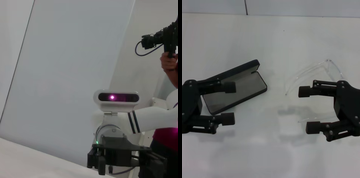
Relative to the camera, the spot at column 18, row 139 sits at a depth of nine hundred forty-six millimetres.
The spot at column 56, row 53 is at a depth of nine hundred forty-six millimetres.
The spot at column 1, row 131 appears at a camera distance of nine hundred forty-seven millimetres.
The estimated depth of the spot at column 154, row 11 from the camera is two thousand fifty millimetres.
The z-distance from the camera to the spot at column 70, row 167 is eight hundred fifty-eight millimetres.
